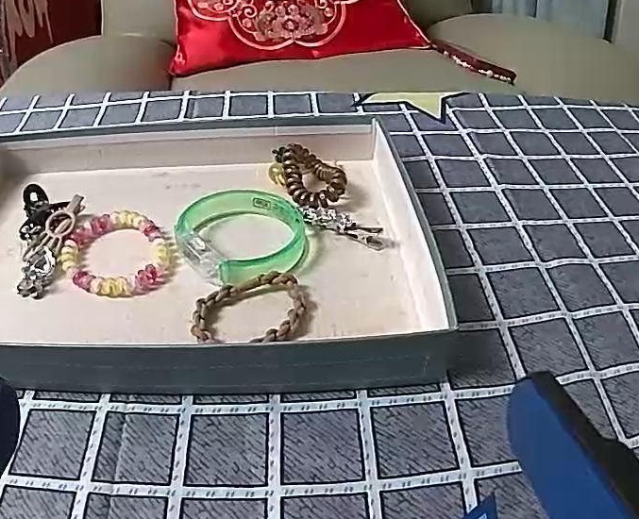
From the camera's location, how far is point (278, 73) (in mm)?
818

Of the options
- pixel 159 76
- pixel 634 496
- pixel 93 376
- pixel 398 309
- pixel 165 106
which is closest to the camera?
pixel 634 496

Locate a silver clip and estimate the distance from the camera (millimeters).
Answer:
(348, 226), 345 millimeters

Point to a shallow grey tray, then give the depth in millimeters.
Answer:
(125, 362), 237 millimeters

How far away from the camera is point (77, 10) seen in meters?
1.238

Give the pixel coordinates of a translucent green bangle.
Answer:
(243, 236)

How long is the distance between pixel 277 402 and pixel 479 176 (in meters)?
0.238

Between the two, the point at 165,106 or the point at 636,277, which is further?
the point at 165,106

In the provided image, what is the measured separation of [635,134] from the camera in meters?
0.473

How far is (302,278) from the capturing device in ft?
1.037

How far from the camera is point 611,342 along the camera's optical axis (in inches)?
11.09

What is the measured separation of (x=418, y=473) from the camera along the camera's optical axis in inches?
8.94

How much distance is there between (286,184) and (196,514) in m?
0.221

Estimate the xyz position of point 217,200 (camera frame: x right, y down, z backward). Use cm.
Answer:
(-6.2, -3.6, -34.8)

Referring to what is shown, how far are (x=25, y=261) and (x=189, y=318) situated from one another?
0.113m

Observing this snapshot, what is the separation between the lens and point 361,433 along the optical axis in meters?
0.243

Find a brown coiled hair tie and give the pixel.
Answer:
[309,174]

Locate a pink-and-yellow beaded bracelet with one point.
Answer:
[118,266]

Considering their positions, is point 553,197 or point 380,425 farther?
point 553,197

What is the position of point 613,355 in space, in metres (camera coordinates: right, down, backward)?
(0.154, 0.052, -0.274)

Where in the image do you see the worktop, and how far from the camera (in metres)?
(607, 249), 0.343 metres

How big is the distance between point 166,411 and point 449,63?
28.10 inches

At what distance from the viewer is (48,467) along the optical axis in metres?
0.219
